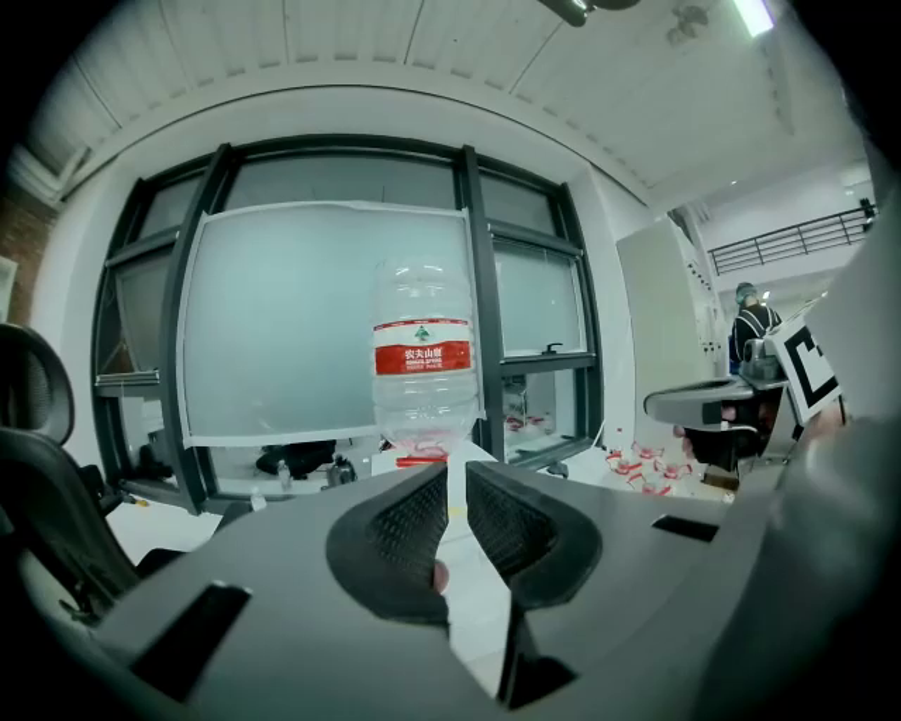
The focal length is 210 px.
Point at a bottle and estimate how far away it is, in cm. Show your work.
Position in the image: (427, 382)
Edges: (375, 359), (473, 359)
Size in the image = 473 − 375 = 98 px
Actual size ≈ 19.4 cm
Distance from the camera = focal length × actual size ÷ size in the image = 210 × 19.4 ÷ 98 = 41.6 cm
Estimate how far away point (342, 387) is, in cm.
90.0
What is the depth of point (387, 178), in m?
1.041
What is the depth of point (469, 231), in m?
1.113
